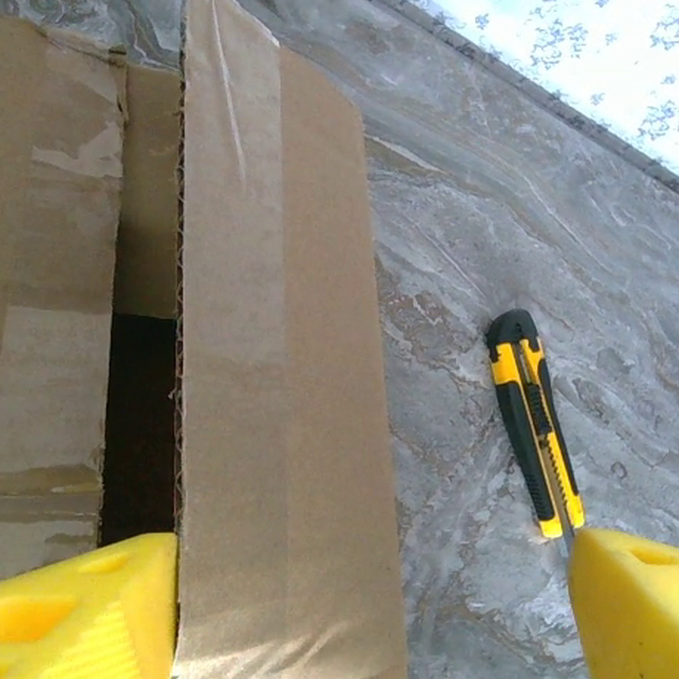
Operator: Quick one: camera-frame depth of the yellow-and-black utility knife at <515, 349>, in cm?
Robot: Somewhere near 37.3 cm.
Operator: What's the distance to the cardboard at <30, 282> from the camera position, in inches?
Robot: The cardboard at <30, 282> sits about 4.9 in away.
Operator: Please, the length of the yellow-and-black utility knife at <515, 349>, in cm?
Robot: Looks like 14.2 cm.
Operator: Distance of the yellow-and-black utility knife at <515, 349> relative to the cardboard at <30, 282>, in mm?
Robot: Just about 299 mm.
